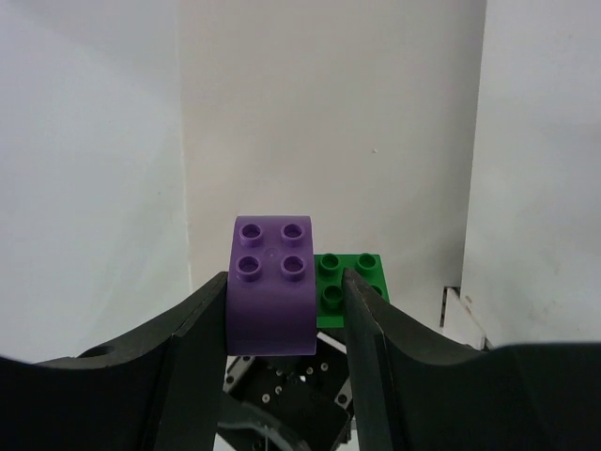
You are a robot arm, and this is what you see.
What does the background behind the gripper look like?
The background consists of plain, pale surfaces that are mostly white or light grey.

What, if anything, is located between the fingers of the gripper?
A purple toy brick with round studs is between the gripper's fingers, with a green one just behind it.

What depth does the camera see point <466, 48> at, in inches?
26.1

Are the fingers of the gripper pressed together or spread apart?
Spread apart

